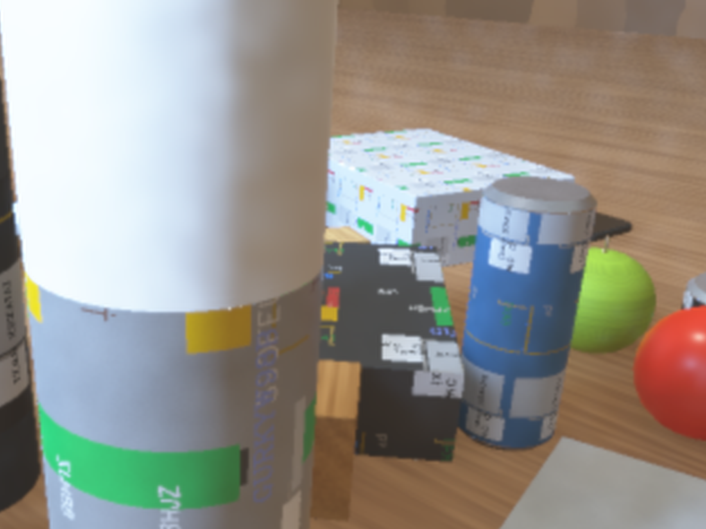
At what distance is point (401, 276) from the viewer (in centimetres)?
54.2

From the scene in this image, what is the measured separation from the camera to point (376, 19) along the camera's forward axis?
288.9 centimetres

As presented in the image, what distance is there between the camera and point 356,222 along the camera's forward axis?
2.477ft

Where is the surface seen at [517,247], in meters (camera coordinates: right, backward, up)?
(0.076, -0.418, 0.007)

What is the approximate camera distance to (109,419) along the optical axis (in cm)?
22.7

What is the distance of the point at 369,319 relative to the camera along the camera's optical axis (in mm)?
477

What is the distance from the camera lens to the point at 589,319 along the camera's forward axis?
0.55m

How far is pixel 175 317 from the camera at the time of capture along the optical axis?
8.49 inches

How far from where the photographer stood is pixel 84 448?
0.767 feet

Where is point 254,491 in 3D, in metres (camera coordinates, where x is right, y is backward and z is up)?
(-0.028, -0.245, -0.066)

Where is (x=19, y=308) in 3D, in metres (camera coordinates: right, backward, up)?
(-0.145, -0.365, -0.019)

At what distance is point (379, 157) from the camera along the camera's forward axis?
2.605 ft
